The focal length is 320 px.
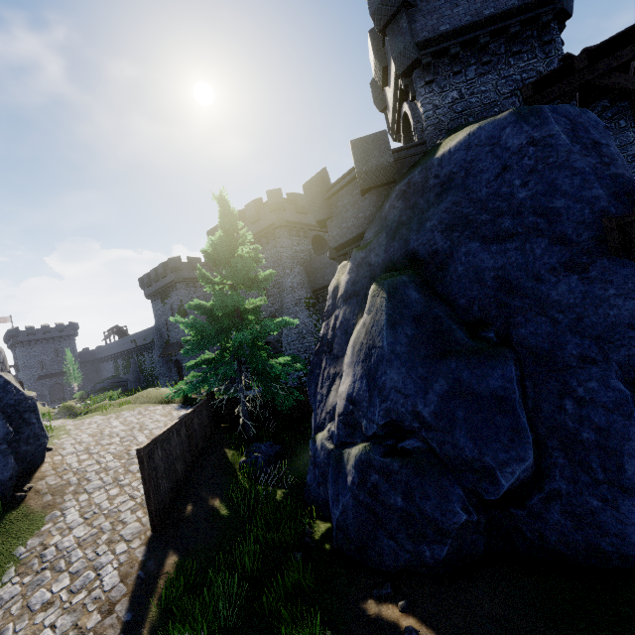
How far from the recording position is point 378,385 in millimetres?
7199

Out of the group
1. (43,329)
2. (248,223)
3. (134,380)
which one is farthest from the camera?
(43,329)

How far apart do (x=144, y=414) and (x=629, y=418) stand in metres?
16.8

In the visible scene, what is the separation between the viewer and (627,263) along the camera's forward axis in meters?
6.47

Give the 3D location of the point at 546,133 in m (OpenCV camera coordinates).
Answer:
(5.68, -4.57, 7.88)

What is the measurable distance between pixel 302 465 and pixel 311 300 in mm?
17825

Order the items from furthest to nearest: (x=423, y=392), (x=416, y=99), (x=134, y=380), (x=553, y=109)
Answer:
(x=134, y=380) > (x=416, y=99) > (x=553, y=109) > (x=423, y=392)

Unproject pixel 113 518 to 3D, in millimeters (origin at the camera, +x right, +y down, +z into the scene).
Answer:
(-5035, 4961, 7840)

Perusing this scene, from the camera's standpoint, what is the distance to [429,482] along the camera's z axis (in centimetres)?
616

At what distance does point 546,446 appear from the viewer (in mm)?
6078

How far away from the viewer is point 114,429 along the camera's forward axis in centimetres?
1317

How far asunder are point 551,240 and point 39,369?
9004 centimetres

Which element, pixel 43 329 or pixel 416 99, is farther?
pixel 43 329

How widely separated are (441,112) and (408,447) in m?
11.9

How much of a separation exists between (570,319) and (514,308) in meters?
1.00

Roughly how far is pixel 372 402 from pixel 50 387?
94650 millimetres

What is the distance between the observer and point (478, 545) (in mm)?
5934

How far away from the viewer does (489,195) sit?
814cm

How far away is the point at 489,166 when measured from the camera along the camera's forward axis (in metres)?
8.41

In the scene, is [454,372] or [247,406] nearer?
[454,372]

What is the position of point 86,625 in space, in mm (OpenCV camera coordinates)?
(-3999, 5341, 5504)

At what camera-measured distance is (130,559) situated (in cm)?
664

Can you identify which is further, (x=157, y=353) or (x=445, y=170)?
(x=157, y=353)
